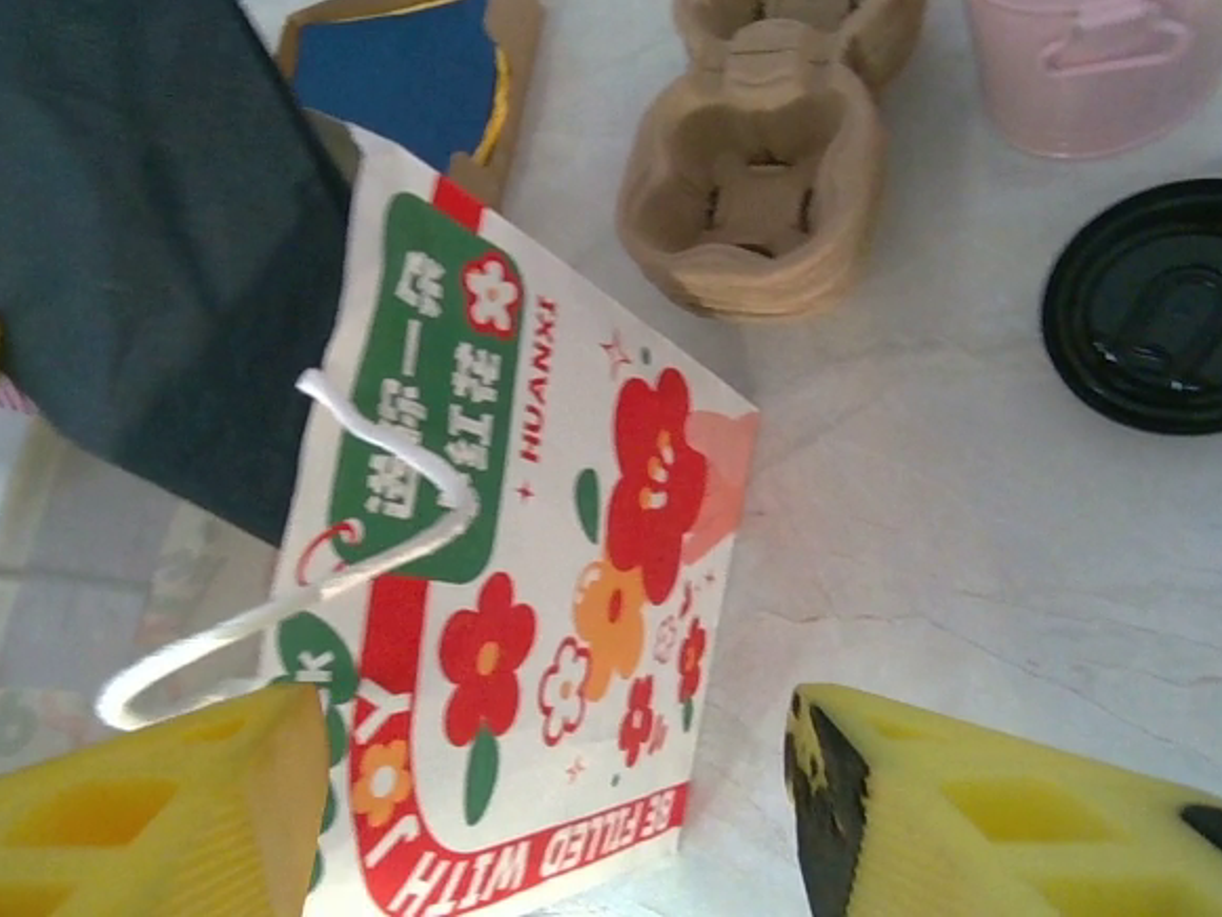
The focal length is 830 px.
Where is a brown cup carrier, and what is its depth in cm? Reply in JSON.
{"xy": [772, 139], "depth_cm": 37.9}
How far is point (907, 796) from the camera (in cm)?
6.5
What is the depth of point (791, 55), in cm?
35.4
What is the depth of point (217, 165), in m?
0.186
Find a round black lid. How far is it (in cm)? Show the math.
Location: (1147, 308)
Edge pixels: (1132, 196), (1132, 428)
Size in pixels = 428 - 196 = 232 px
Real size: about 8.5 cm
Depth = focal length * real size / size in pixels = 830 * 8.5 / 232 = 30.4 cm
